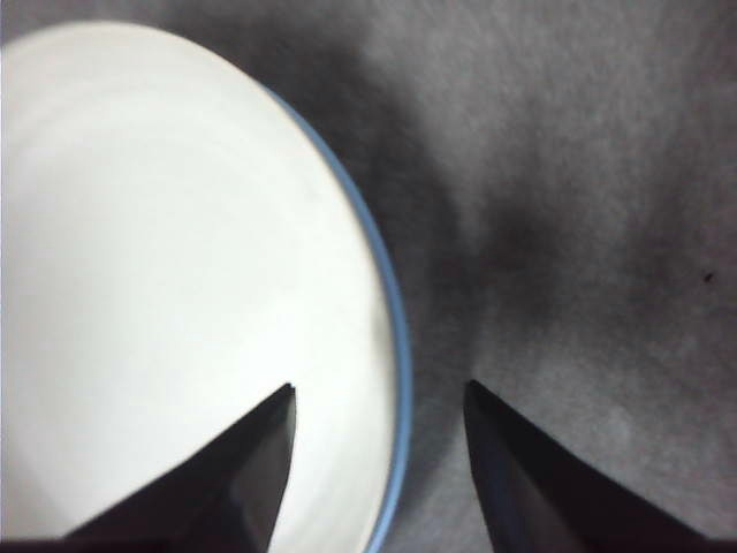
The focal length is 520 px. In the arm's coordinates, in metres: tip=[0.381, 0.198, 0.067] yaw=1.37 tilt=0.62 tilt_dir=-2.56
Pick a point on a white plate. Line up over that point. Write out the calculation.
White plate: pixel (196, 264)
Spot straight below the gripper: (399, 393)
Error right in the picture ≈ -0.081 m
Error up in the picture ≈ 0.036 m
Picture right, in the arm's axes = (cos(yaw), sin(yaw)) = (cos(1.37), sin(1.37)) = (0.199, 0.980)
Picture up, in the arm's axes = (-sin(yaw), cos(yaw)) = (-0.980, 0.199)
Move = error right × picture right + error up × picture up = -0.081 × (0.199, 0.980) + 0.036 × (-0.980, 0.199) = (-0.051, -0.072) m
Goal = tip + move = (0.381, 0.198) + (-0.051, -0.072) = (0.330, 0.126) m
Distance to move = √((-0.051)² + (-0.072)²) = 0.088 m
Lined up before the move (within 0.02 m)? 0.088 ≥ 0.02, so no
